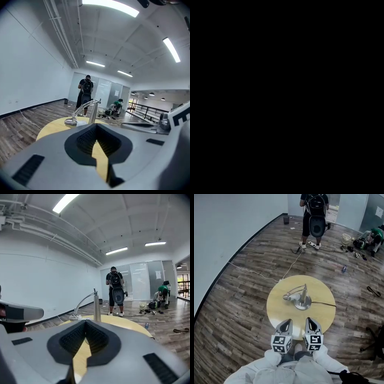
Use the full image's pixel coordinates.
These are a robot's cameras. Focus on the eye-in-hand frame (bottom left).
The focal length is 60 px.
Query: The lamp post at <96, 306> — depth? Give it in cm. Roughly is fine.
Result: 28 centimeters.
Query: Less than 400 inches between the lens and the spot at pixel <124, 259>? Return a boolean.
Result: True
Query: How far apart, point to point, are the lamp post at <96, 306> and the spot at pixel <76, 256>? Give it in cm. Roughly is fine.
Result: 346 centimeters.
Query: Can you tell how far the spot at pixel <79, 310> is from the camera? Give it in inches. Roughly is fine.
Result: 101 inches.
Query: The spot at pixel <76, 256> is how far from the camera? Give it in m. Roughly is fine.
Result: 3.01 meters.
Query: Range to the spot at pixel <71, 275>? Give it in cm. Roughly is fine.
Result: 262 centimeters.
